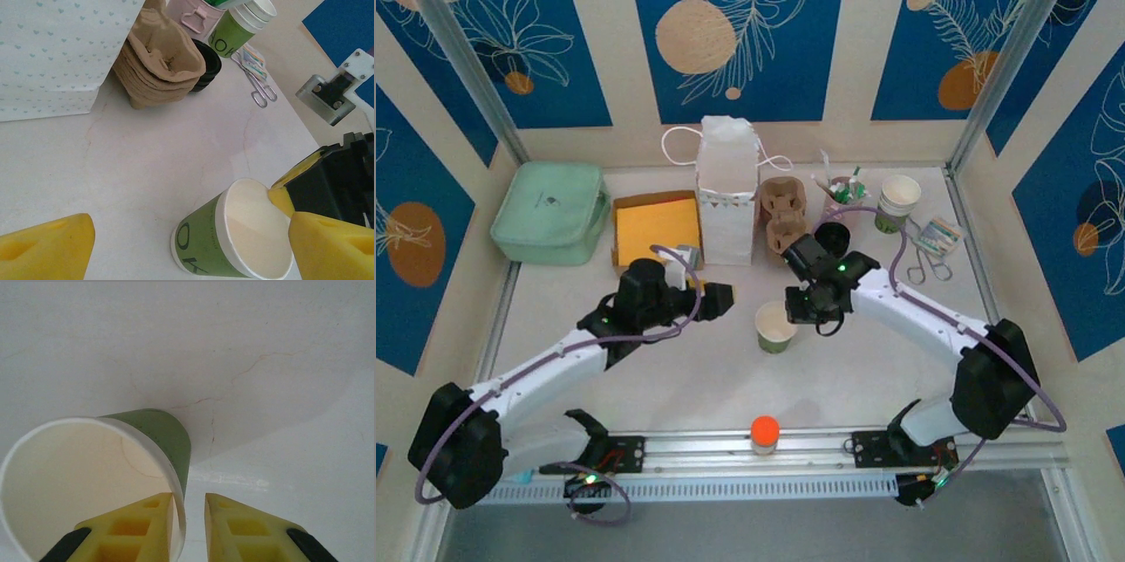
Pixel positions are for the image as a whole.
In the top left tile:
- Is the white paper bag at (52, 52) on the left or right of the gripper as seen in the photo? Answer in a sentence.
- With the gripper as reference, the white paper bag at (52, 52) sits to the left.
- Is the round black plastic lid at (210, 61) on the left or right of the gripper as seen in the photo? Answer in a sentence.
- With the gripper as reference, the round black plastic lid at (210, 61) sits to the right.
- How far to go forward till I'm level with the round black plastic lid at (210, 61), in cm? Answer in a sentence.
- The remaining forward travel before the fingers are even with the round black plastic lid at (210, 61) is 36.4 cm.
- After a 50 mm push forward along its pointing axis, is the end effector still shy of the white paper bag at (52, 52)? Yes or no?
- Yes
